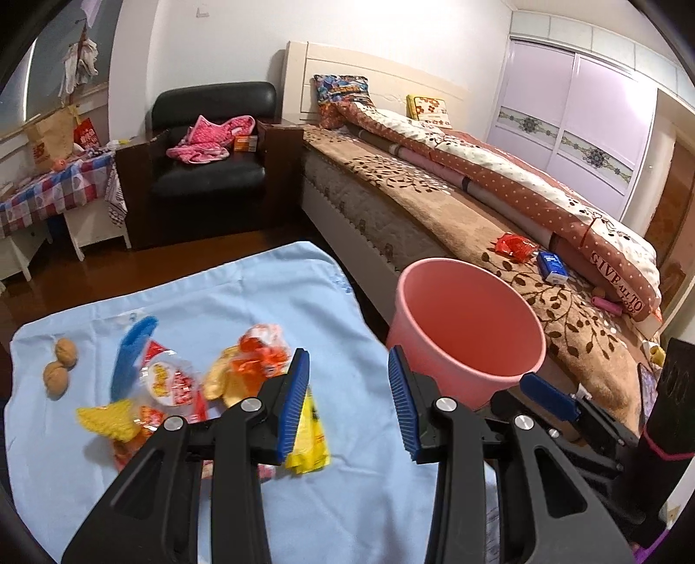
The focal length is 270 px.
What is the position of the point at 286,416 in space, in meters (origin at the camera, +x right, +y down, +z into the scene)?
(-0.020, 0.041, 0.076)

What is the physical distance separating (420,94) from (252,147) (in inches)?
57.21

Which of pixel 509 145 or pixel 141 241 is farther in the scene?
pixel 509 145

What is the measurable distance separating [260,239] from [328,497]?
124.8cm

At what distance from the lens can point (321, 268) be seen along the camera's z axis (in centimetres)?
36.2

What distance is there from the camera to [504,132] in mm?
2228

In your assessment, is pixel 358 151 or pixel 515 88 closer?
pixel 358 151

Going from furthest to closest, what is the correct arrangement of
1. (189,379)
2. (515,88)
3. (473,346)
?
(515,88) > (473,346) > (189,379)

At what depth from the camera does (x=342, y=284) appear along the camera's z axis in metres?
0.377

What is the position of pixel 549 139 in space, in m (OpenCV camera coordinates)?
(1.991, -1.463, 1.787)

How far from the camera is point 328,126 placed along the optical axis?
4.460ft

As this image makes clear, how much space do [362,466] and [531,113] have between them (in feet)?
10.398

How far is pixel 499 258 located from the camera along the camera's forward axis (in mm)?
478

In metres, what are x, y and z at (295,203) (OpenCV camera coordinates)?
(-0.272, -0.424, 1.312)

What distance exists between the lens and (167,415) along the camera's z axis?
13.8cm

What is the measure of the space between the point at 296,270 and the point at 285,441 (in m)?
0.289

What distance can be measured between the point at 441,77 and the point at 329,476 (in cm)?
261.5

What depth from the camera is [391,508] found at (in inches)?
6.23

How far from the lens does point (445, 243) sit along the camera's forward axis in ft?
1.815

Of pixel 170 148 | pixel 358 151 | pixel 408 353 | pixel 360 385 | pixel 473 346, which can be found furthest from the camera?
pixel 170 148

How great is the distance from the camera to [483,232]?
548 mm

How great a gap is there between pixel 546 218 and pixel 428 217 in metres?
0.305

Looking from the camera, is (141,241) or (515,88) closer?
(141,241)
